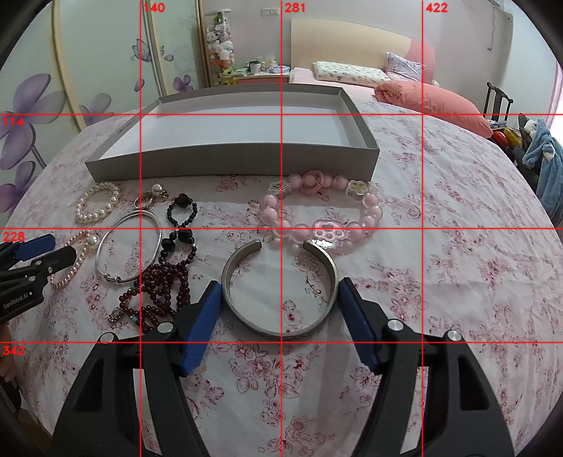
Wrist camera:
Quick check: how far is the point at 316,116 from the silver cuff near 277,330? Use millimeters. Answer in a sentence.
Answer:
Measured point to point, the point at 316,116 and the silver cuff near 277,330 are 270 millimetres apart.
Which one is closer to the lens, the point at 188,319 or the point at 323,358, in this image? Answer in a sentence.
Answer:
Comparing how far the point at 188,319 and the point at 323,358 are from the camera, the nearer is the point at 188,319.
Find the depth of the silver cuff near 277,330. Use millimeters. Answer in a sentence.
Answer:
Measured from the camera, the silver cuff near 277,330 is 109 millimetres away.
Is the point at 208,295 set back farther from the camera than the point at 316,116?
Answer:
no
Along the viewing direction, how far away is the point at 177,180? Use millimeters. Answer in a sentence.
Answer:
The camera is separated from the point at 177,180 by 190 millimetres.
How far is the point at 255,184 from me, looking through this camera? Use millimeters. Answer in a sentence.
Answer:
The z-distance from the camera to the point at 255,184 is 181 millimetres.
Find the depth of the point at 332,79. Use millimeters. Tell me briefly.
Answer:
The depth of the point at 332,79 is 1382 millimetres.
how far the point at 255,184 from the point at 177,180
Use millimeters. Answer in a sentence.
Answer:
distance from the point at 255,184 to the point at 177,180 is roughly 79 millimetres
